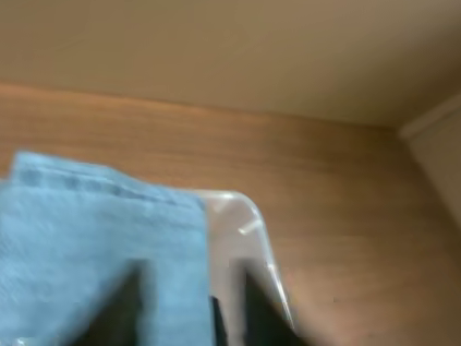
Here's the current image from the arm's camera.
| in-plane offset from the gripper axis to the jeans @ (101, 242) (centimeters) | 6.4 left, 9.3 down |
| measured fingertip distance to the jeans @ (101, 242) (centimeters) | 16.5 |
